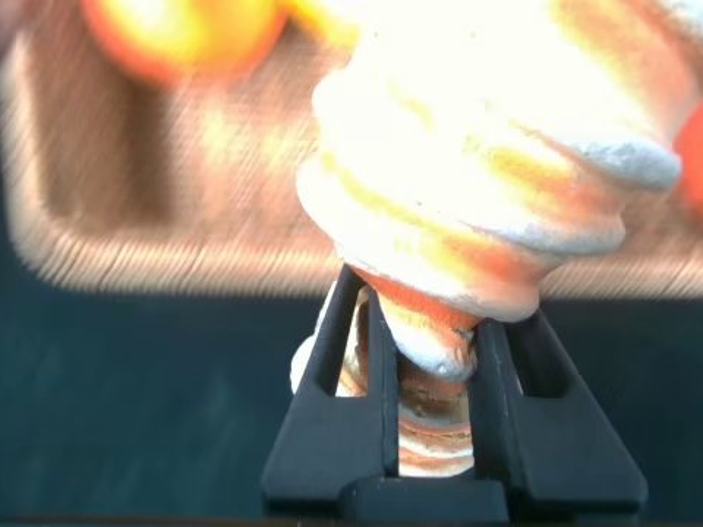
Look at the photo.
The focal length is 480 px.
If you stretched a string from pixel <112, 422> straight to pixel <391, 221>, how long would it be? About 0.266 m.
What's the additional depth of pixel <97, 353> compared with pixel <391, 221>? About 0.195 m.
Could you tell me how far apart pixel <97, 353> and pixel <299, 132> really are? About 0.168 m.
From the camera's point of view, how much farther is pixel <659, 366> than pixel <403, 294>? About 0.162 m.
